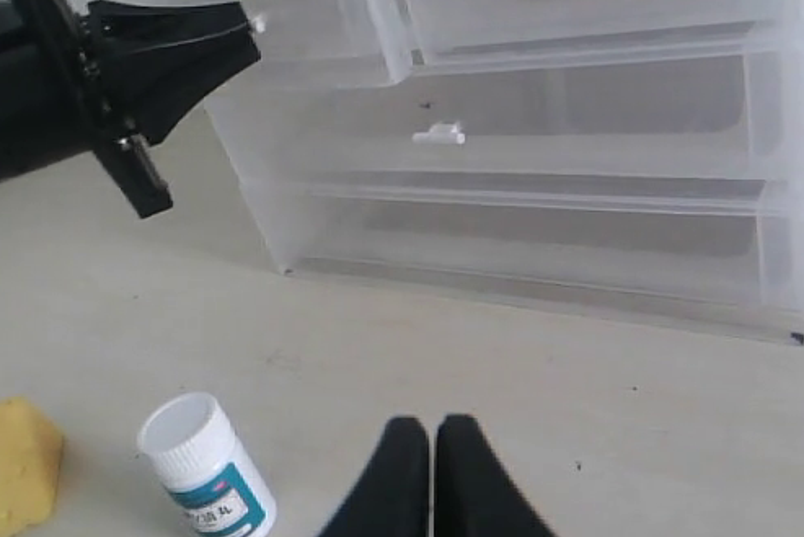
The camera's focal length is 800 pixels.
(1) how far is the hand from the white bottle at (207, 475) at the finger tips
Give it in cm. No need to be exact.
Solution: 25 centimetres.
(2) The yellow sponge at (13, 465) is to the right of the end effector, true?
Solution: No.
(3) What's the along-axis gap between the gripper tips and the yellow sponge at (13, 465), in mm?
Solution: 269 millimetres.
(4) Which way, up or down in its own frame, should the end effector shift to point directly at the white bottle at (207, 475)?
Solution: Down.
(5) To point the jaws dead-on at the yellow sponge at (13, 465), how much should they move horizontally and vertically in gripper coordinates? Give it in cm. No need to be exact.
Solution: 22 centimetres left; 18 centimetres down.
